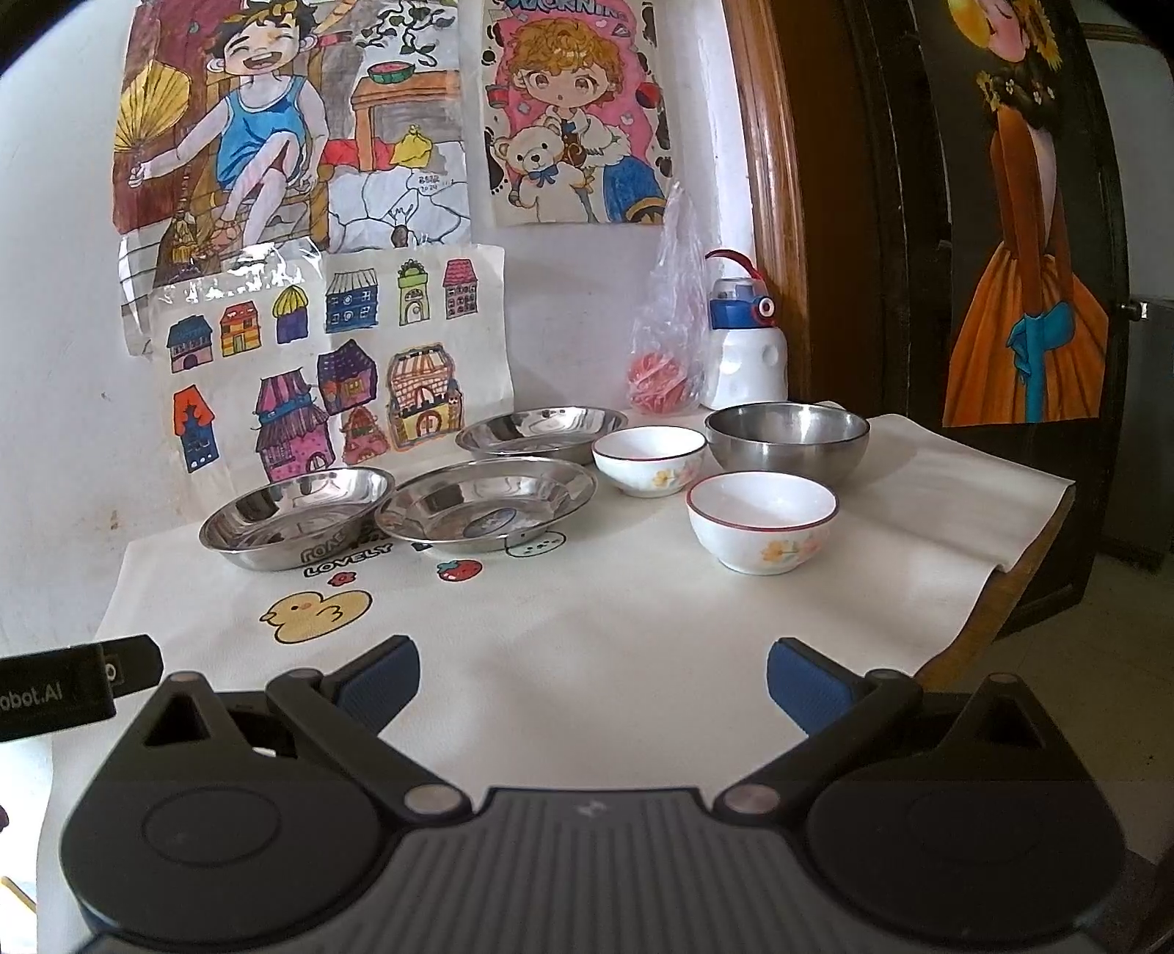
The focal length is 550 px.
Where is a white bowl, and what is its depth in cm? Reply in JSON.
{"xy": [748, 531], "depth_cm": 26.9}
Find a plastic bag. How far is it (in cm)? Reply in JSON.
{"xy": [666, 372], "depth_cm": 61.9}
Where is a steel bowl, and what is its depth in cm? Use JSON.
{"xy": [295, 521], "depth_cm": 40.9}
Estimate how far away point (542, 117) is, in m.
0.521
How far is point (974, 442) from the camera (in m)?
0.844
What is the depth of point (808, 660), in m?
0.105
